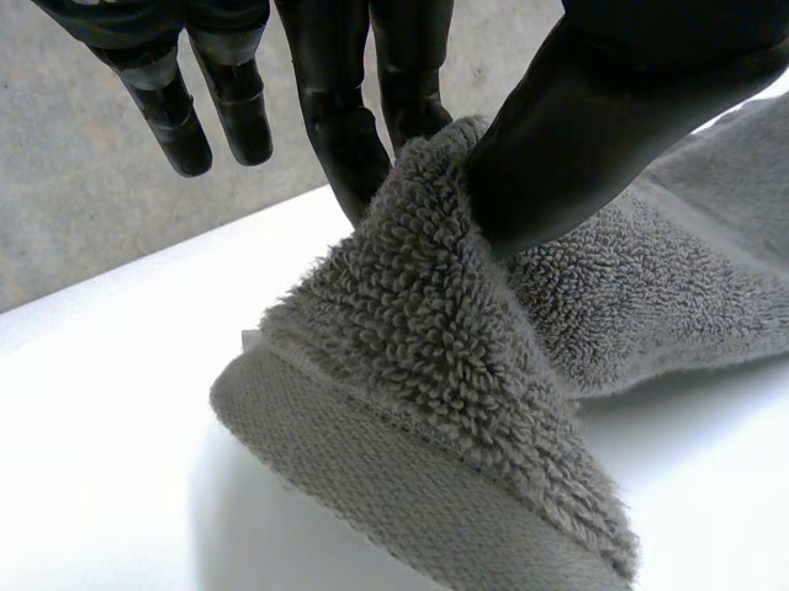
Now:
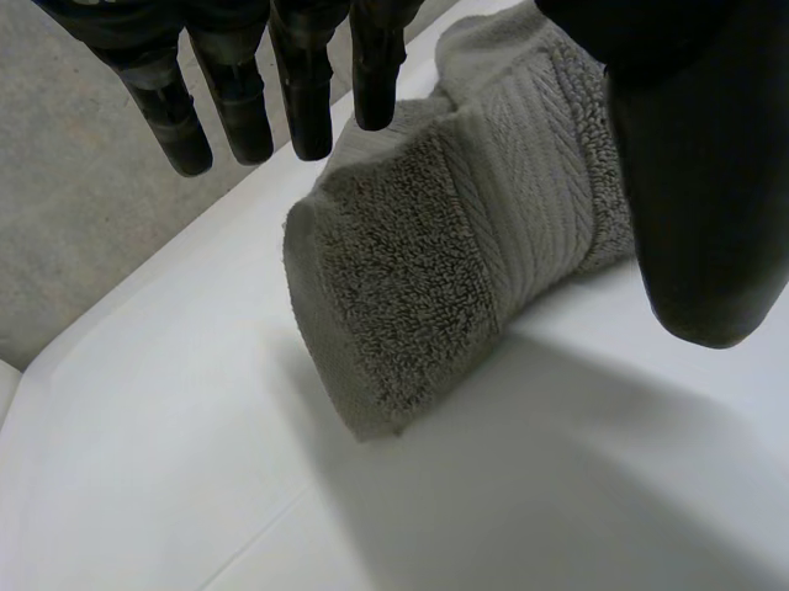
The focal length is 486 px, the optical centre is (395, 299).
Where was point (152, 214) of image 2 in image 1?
[138, 225]
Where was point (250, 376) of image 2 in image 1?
[191, 472]
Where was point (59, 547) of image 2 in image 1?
out of view
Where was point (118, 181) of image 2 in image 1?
[117, 185]
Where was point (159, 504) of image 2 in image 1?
out of view
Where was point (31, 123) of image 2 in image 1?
[49, 109]
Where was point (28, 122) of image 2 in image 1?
[47, 107]
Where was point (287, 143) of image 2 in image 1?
[293, 198]
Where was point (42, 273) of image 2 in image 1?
[4, 251]
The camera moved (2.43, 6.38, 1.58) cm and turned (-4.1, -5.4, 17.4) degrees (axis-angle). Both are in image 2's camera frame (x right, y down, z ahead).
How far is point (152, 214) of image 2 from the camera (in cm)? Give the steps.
In image 1: (138, 225)
Lens distortion: small
Corrected for the turn = (138, 225) rotated by (4.1, 5.4, -17.4) degrees = (177, 265)
Disparity in y = 265 - 214 = 51 px
Pixels from centre = 265 - 299 = -34 px
Depth = (focal length × move down - pixels from centre × move ahead) / disparity = (486 × 6.38 - (-34) × 1.58) / 51 = (3100.68 - (-53.72)) / 51 = 3154.4 / 51 = 61.9 cm
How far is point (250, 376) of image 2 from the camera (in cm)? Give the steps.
In image 1: (191, 472)
Lens distortion: small
Corrected for the turn = (191, 472) rotated by (4.1, 5.4, -17.4) degrees = (299, 473)
Disparity in y = 473 - 376 = 97 px
Pixels from centre = 473 - 299 = 174 px
Depth = (focal length × move down - pixels from centre × move ahead) / disparity = (486 × 6.38 - 174 × 1.58) / 97 = (3100.68 - 274.92) / 97 = 2825.76 / 97 = 29.1 cm
